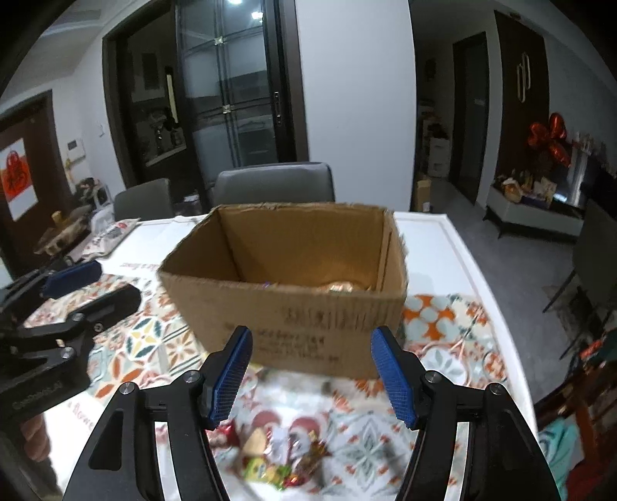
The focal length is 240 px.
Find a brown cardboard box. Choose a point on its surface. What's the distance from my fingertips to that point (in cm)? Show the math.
Where the fingertips would meet: pixel (314, 331), depth ~ 12.9 cm
Brown cardboard box: pixel (251, 266), depth ~ 36.3 cm
Ahead = object depth - fingertip depth = 36.3 - 12.9 = 23.4 cm
Right of the fingertips ~ -9.5 cm
Down from the fingertips ~ -3.4 cm
Distance = sqrt(ahead**2 + right**2 + down**2) = sqrt(23.4**2 + (-9.5)**2 + (-3.4)**2) = 25.5 cm
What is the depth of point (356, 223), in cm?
28.3
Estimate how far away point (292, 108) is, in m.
1.066
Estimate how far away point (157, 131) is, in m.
2.151
